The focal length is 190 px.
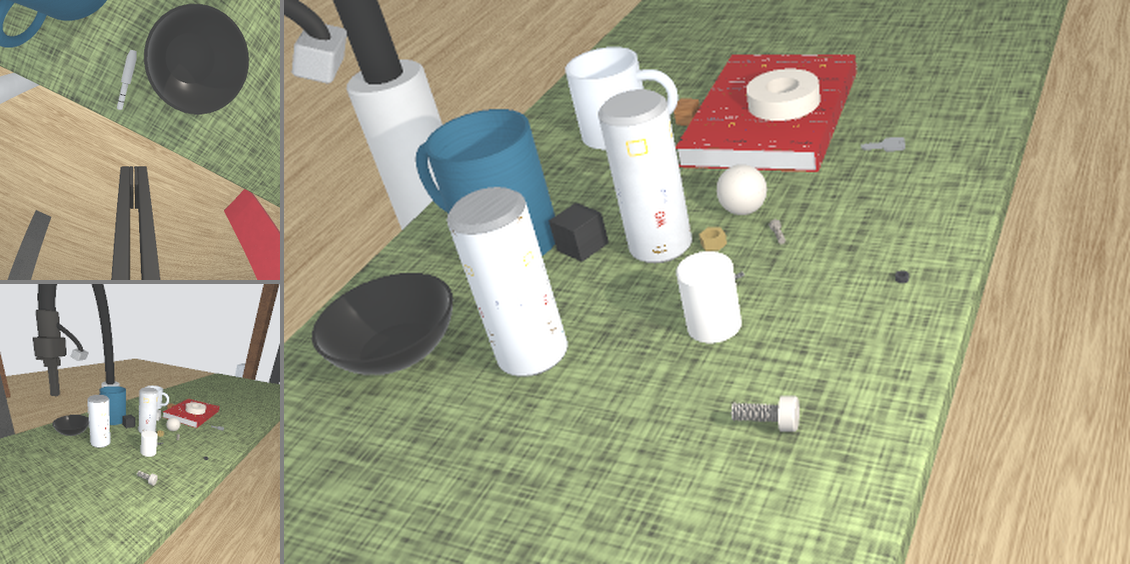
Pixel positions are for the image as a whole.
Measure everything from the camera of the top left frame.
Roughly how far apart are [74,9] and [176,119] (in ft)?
0.520

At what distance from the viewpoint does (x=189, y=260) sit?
1.754m

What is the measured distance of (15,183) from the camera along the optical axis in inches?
45.89

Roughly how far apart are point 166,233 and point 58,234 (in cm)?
94.0

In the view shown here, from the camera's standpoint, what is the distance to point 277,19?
16.7 cm

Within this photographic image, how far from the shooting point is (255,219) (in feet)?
3.596

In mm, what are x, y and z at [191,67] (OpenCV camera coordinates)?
(55, -78, 190)

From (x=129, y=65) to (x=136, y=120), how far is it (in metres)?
0.064

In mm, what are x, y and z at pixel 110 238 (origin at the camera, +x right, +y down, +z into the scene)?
(-245, 834, 1465)

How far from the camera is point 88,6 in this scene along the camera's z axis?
135 mm

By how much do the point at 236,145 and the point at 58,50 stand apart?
0.251 m

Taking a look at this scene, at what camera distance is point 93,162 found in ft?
3.695

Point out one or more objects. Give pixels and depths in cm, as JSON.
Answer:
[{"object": "bowl", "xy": [196, 58], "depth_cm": 18.6}, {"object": "plug", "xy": [126, 76], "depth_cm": 18.5}]

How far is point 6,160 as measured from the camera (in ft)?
3.542

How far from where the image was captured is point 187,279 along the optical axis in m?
2.032
